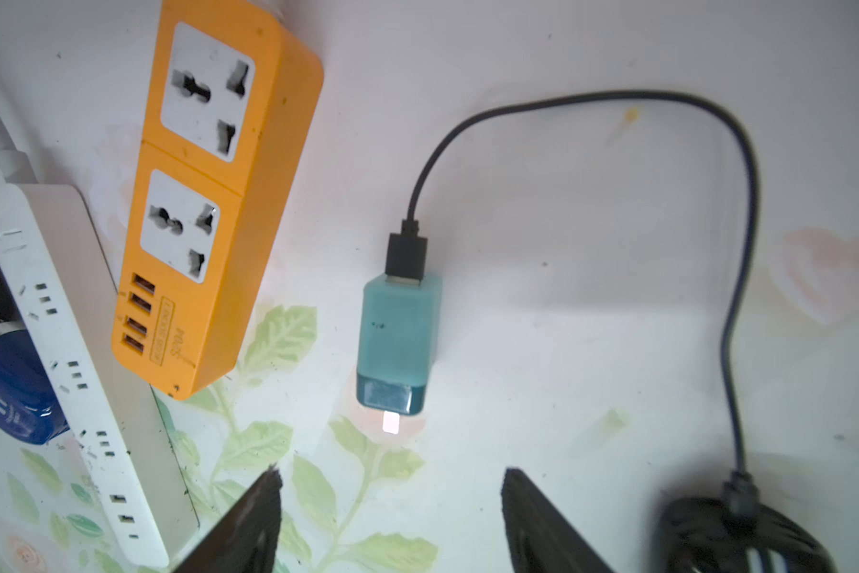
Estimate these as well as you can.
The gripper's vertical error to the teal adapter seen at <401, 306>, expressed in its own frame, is 0.034 metres up.
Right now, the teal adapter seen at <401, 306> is 0.054 metres from the gripper tips.
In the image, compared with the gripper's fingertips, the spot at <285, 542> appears lower.
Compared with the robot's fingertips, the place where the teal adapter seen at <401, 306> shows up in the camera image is higher.
